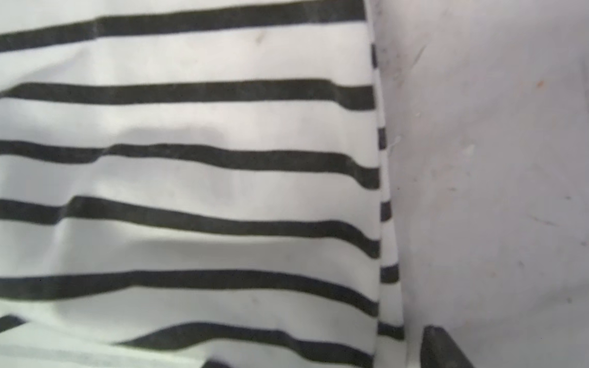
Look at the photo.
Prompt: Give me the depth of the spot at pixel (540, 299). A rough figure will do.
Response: roughly 9cm

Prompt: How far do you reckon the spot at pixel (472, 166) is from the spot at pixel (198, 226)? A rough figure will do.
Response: roughly 7cm

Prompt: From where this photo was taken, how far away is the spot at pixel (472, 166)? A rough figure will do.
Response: roughly 8cm

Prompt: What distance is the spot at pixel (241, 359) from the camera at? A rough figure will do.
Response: roughly 10cm

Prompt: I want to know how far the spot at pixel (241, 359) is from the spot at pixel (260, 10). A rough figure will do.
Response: roughly 8cm

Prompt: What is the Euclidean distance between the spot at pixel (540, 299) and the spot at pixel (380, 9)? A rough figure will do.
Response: roughly 8cm

